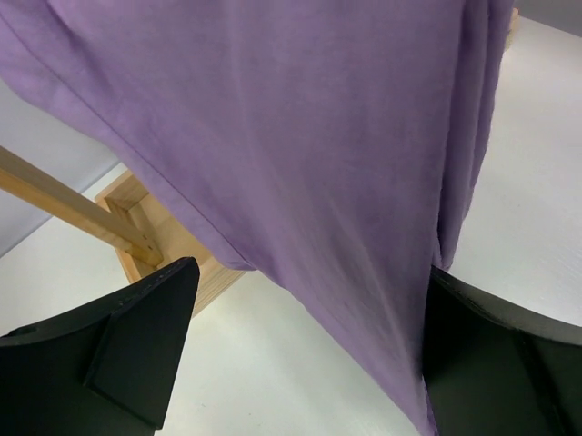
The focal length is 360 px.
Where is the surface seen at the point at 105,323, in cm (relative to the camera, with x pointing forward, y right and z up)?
(8.1, -4.4, -2.4)

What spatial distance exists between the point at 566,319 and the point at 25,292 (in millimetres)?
701

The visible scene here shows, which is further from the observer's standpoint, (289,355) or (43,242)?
(43,242)

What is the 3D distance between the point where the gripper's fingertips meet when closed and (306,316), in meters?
0.254

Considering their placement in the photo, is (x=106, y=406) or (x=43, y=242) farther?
(x=43, y=242)

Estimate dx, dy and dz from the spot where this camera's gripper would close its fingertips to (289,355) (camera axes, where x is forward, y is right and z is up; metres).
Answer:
(0.225, -0.007, -0.126)

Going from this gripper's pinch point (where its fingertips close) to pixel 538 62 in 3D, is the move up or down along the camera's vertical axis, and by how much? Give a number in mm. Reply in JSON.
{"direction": "up", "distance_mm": 215}

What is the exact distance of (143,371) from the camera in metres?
0.099

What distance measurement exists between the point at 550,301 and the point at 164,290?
0.348m

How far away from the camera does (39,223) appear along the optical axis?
620 mm

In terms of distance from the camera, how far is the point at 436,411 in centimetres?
11.1

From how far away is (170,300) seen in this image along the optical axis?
0.120m

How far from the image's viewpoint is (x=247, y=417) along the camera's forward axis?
0.360 metres

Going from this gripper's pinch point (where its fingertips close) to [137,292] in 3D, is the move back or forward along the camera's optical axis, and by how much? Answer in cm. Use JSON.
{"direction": "back", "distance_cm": 4.8}

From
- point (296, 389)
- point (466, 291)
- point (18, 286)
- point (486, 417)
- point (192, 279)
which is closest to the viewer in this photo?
point (486, 417)

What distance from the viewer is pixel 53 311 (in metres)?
0.511

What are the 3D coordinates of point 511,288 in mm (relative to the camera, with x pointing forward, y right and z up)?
(335, 206, -67)

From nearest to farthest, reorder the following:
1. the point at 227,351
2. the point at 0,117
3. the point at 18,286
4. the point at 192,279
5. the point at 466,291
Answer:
the point at 466,291 < the point at 192,279 < the point at 227,351 < the point at 0,117 < the point at 18,286

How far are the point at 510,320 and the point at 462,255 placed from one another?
12.11 inches

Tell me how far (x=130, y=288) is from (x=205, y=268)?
0.298m

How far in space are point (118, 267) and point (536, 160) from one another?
1.798 feet

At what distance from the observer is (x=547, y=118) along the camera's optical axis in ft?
1.315

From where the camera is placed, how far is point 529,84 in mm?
428

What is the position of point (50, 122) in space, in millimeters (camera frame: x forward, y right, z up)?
(540, -377, 148)

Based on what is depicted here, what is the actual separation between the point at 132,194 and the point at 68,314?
0.493 metres

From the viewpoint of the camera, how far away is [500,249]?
0.354 metres

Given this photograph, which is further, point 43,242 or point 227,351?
point 43,242
